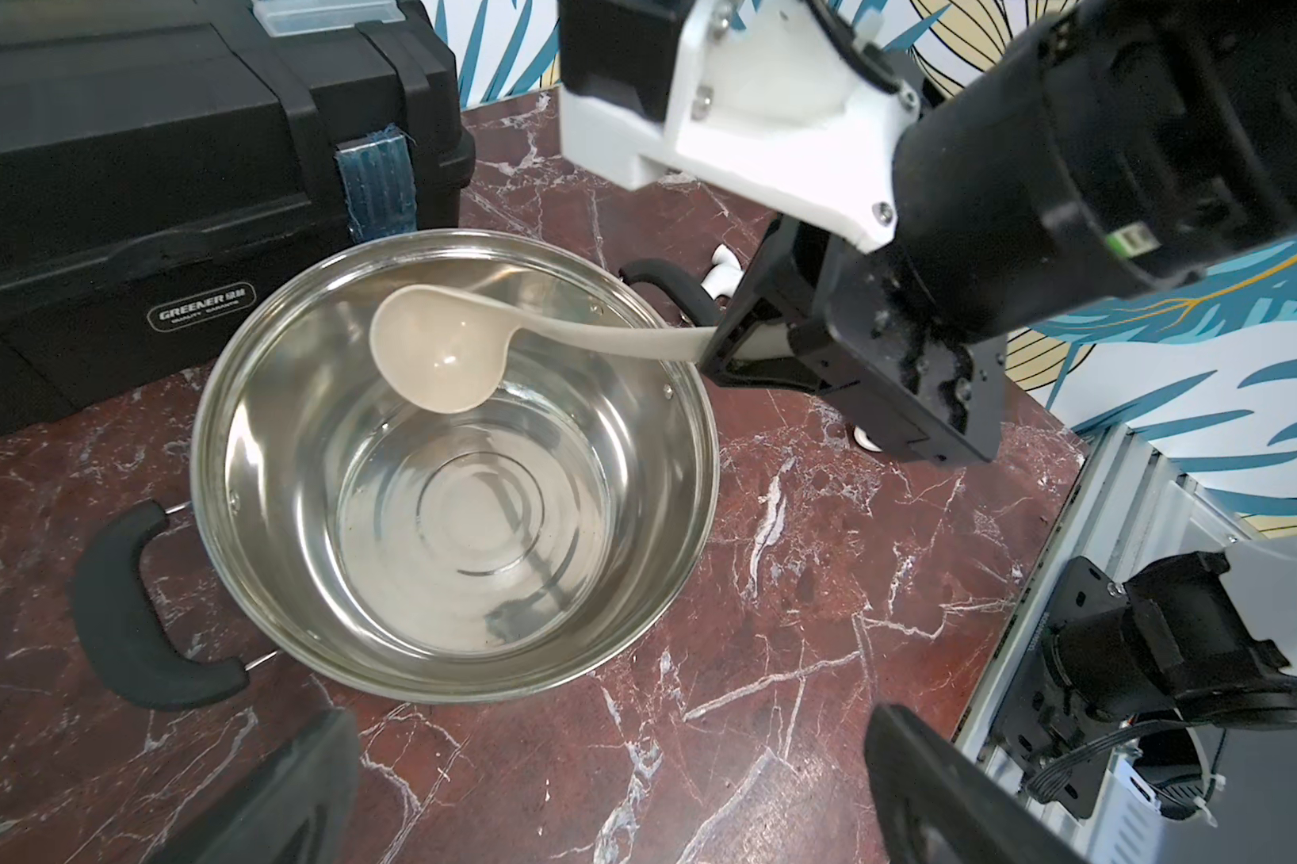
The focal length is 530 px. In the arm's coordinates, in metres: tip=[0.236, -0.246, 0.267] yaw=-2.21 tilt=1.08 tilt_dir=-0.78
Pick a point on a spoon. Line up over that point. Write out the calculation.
Spoon: at (440, 334)
Where the gripper would land: (499, 782)
Error right in the picture: about -0.069 m
Error up in the picture: about 0.228 m
Picture right, in the arm's axes = (cos(yaw), sin(yaw)) = (cos(-2.21), sin(-2.21)) = (-0.597, -0.803)
Picture up, in the arm's axes = (-sin(yaw), cos(yaw)) = (0.803, -0.597)
Move = error right * picture right + error up * picture up = -0.069 * (-0.597, -0.803) + 0.228 * (0.803, -0.597) = (0.224, -0.081) m
New position = tip + move = (0.236, -0.246) + (0.224, -0.081) = (0.460, -0.327) m
Distance to move = sqrt(0.224^2 + (-0.081)^2) = 0.238 m
Already lined up (within 0.02 m)? 0.238 >= 0.02, so no
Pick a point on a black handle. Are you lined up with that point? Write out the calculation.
Black handle: at (139, 663)
Where the gripper would land: (499, 782)
Error right in the picture: about -0.141 m
Error up in the picture: about 0.030 m
Picture right, in the arm's axes = (cos(yaw), sin(yaw)) = (cos(-2.21), sin(-2.21)) = (-0.597, -0.803)
Picture up, in the arm's axes = (-sin(yaw), cos(yaw)) = (0.803, -0.597)
Move = error right * picture right + error up * picture up = -0.141 * (-0.597, -0.803) + 0.030 * (0.803, -0.597) = (0.108, 0.095) m
New position = tip + move = (0.236, -0.246) + (0.108, 0.095) = (0.344, -0.151) m
Distance to move = sqrt(0.108^2 + 0.095^2) = 0.144 m
Lined up (within 0.02 m)? 0.144 >= 0.02, so no
